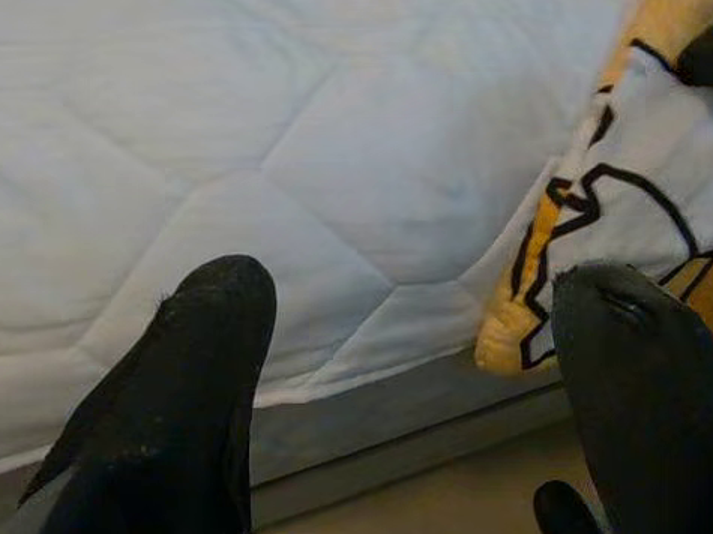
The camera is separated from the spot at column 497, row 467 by 84.7 cm.
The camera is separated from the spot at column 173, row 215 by 28.4 cm.
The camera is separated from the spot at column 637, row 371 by 7.5 cm.
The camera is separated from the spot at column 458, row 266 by 31.5 cm.
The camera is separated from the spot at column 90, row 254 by 27.6 cm.
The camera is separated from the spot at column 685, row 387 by 6.7 cm.
